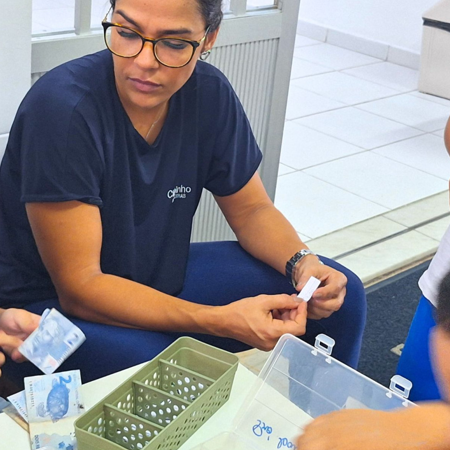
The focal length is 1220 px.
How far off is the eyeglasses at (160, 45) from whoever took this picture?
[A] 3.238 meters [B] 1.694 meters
B
